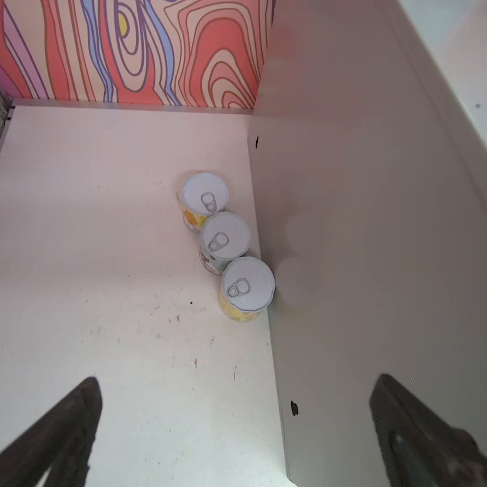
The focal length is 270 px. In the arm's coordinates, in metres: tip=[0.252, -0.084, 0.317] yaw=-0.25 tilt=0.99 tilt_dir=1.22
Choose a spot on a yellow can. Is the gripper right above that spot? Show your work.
Yellow can: pixel (205, 191)
Where the gripper would land: (195, 402)
Error right in the image ~ -0.005 m (measured in the arm's xy plane; from this camera angle, the point appears right of the landing spot)
Error up in the image ~ 0.272 m
Image right, in the arm's axes = (cos(yaw), sin(yaw)) = (cos(-0.25), sin(-0.25)) = (0.969, -0.247)
Image up, in the arm's axes = (-sin(yaw), cos(yaw)) = (0.247, 0.969)
Move = error right * image right + error up * image up = -0.005 * (0.969, -0.247) + 0.272 * (0.247, 0.969) = (0.062, 0.265) m
New position = tip + move = (0.252, -0.084) + (0.062, 0.265) = (0.314, 0.181) m
Distance to move = sqrt(0.062**2 + 0.265**2) = 0.272 m
Lined up (within 0.02 m)? 0.272 >= 0.02, so no
